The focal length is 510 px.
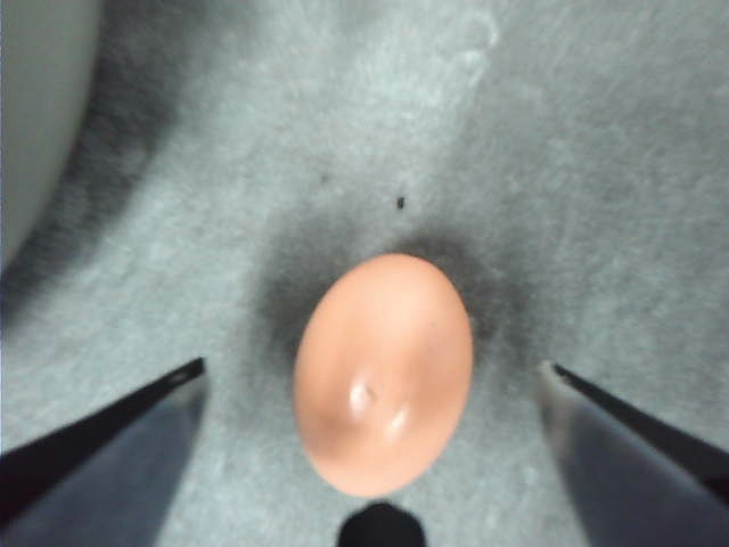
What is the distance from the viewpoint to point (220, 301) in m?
0.156

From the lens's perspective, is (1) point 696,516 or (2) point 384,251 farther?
(2) point 384,251

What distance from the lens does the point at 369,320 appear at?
0.391ft

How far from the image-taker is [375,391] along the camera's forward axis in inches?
4.61

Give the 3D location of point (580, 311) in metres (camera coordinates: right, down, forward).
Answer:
(0.060, 0.011, 0.149)

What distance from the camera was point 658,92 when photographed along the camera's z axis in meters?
0.151

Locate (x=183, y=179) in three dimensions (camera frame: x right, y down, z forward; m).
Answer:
(-0.059, -0.029, 0.160)

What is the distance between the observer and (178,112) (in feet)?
0.528

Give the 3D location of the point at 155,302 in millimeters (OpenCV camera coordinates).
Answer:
(-67, 9, 158)

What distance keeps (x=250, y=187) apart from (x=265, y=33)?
0.159ft

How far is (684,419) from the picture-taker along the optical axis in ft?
0.474

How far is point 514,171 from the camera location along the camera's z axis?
0.152 meters

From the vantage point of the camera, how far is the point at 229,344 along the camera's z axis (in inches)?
6.12

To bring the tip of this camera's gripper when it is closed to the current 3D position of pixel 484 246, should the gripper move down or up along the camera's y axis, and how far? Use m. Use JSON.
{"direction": "up", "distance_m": 0.033}

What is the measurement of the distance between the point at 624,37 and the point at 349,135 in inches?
3.40

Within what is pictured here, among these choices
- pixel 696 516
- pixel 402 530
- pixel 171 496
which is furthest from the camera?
pixel 402 530

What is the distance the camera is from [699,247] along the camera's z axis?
0.147 m

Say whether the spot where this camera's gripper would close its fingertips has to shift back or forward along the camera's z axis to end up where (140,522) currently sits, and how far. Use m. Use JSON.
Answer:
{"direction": "back", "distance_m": 0.035}

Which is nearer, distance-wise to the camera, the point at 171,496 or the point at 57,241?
the point at 171,496

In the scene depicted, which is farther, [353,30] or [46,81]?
[353,30]

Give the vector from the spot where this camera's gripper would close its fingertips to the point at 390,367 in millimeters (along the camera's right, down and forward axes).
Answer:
(4, -4, -17)

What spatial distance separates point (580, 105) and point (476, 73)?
1.26 inches

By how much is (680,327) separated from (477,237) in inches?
2.44

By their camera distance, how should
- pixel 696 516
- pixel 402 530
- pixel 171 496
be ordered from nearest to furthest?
pixel 696 516, pixel 171 496, pixel 402 530

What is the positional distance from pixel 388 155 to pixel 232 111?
0.166 ft

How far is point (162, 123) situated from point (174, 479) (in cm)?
10.6

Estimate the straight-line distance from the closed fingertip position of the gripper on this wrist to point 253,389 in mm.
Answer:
42
